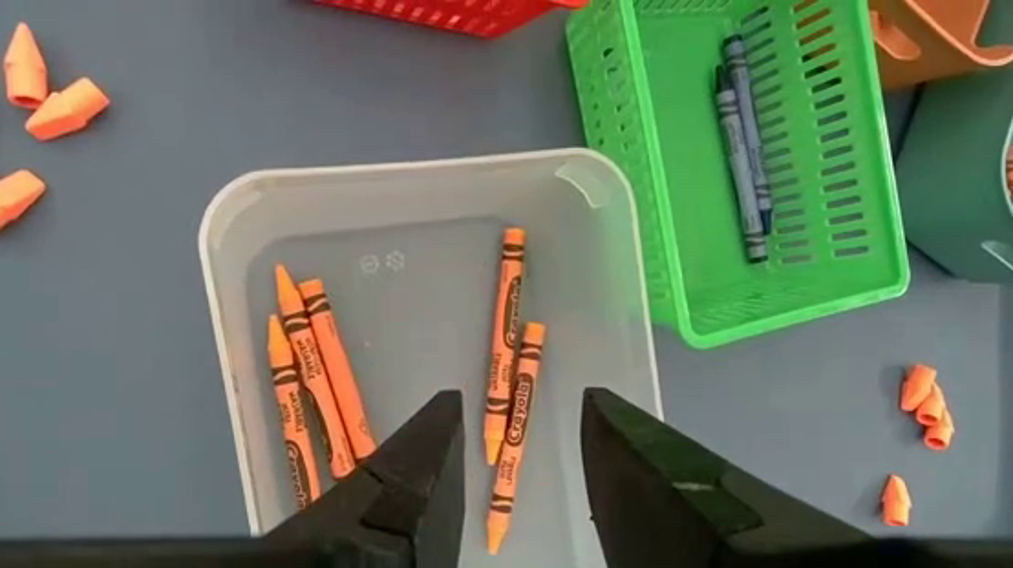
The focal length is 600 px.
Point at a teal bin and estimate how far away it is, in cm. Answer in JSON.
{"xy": [982, 231], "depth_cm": 26.8}
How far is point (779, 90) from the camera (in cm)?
26.0
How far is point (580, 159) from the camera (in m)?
0.18
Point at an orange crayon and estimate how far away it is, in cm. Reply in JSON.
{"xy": [534, 329], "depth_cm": 23.5}
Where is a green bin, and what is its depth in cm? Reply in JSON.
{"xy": [843, 274], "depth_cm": 24.8}
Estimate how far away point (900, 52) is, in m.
0.26
